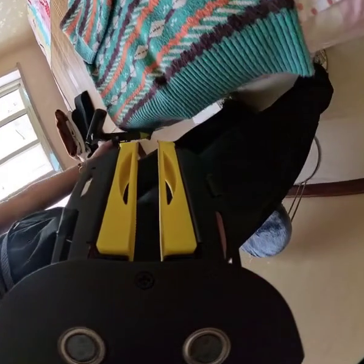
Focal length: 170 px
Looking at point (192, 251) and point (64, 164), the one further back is point (64, 164).
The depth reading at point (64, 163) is 135.7 centimetres.
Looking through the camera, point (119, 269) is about 5.0 centimetres away.
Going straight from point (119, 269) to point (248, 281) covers 4.4 centimetres.
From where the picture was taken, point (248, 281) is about 5.4 centimetres away.
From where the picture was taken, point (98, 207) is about 7.0 centimetres away.
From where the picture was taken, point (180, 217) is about 7.6 centimetres away.
